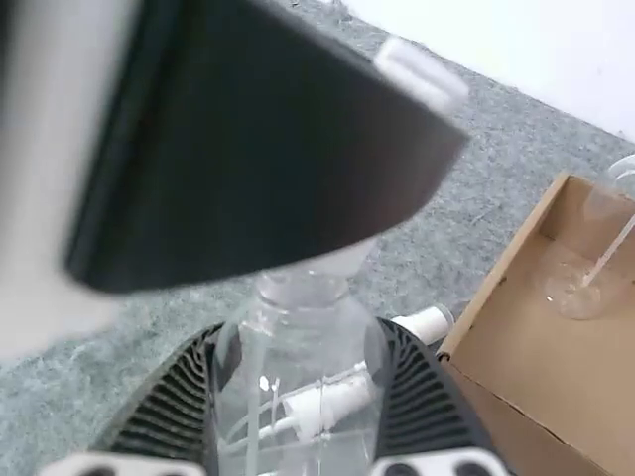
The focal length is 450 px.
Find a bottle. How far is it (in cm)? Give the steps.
Position in the image: (301, 354)
Endpoints: (214, 357), (386, 357)
Span in pixels = 386 − 214 = 172 px
Actual span ≈ 4.1 cm
Depth = focal length × actual span / span in pixels = 450 × 4.1 / 172 = 10.7 cm
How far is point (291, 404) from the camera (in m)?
0.104
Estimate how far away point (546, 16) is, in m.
0.433
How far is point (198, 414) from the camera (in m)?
0.090
